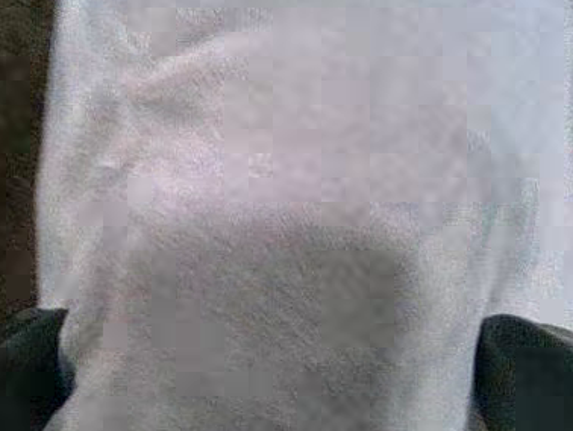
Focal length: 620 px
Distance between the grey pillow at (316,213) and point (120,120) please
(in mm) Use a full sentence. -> The direct distance between the grey pillow at (316,213) and point (120,120) works out to 31mm.
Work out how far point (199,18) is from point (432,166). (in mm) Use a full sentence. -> Measured in 3D, the distance from point (199,18) to point (432,166) is 33mm.
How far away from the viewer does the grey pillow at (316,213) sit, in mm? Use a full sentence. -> The estimated depth of the grey pillow at (316,213) from the camera is 70mm.
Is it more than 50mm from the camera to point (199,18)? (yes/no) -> yes
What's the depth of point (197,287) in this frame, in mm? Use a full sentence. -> In this image, the depth of point (197,287) is roughly 69mm.
